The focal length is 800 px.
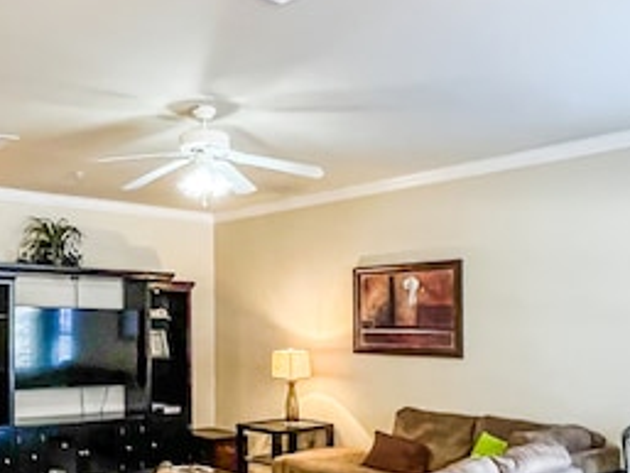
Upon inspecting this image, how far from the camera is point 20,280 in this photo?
22.0 ft

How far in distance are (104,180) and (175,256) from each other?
5.28 feet

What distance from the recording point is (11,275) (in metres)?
6.25

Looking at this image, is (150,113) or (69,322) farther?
(69,322)

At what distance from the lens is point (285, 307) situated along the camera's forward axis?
23.3 feet

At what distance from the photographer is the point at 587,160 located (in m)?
4.99

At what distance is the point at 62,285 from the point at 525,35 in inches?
189

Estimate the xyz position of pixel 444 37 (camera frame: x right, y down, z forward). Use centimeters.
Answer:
(52, -77, 335)

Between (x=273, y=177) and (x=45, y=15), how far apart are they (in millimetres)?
3116

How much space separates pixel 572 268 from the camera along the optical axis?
4986 millimetres

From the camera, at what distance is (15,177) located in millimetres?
6201

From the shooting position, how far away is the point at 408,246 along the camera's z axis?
608cm

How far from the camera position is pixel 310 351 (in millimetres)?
6829

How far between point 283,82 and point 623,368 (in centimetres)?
257

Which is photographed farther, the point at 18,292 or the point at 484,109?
the point at 18,292

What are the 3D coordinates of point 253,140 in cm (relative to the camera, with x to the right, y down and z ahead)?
(-37, -55, 506)

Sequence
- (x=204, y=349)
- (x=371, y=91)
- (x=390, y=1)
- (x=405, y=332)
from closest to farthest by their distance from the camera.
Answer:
(x=390, y=1), (x=371, y=91), (x=405, y=332), (x=204, y=349)

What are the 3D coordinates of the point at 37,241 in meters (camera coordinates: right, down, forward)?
(-2.26, 0.07, 6.70)

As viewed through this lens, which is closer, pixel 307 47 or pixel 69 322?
pixel 307 47

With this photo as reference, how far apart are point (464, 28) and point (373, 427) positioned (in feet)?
12.3

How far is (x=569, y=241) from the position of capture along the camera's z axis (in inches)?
198

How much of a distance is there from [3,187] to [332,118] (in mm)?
3327

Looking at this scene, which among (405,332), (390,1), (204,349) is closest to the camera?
(390,1)
